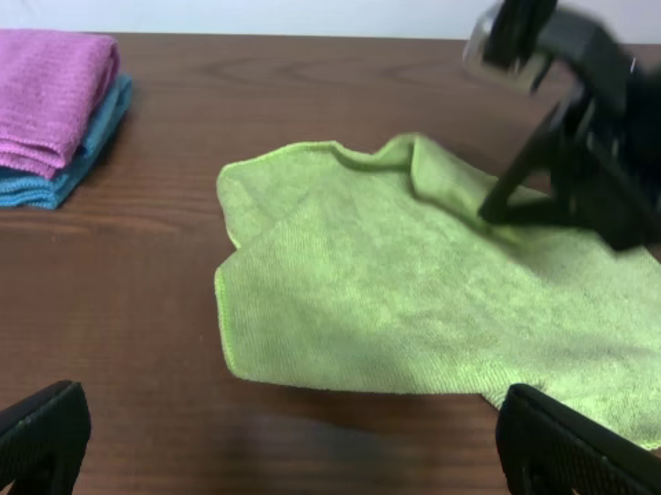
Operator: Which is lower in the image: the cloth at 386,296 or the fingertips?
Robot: The fingertips
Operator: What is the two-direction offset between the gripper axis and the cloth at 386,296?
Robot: Right: 6.0 centimetres; down: 7.5 centimetres
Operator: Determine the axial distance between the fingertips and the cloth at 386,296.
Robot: 16.3 centimetres
